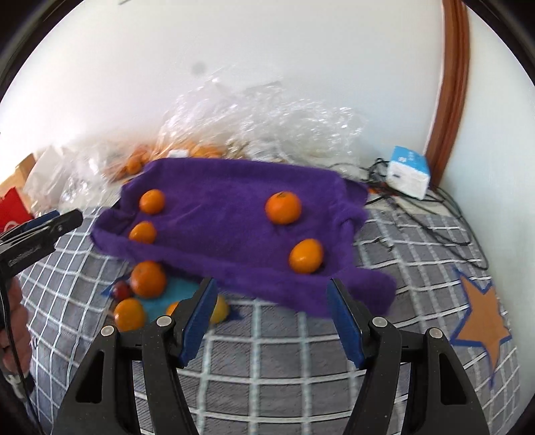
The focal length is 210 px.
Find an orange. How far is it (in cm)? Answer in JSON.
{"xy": [305, 259], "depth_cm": 19.7}
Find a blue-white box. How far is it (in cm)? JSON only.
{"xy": [407, 172], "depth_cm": 31.9}
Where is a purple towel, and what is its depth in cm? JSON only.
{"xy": [214, 228], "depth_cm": 25.5}
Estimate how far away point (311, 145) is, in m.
0.384
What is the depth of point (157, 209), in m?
0.265
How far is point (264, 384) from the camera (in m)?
0.133
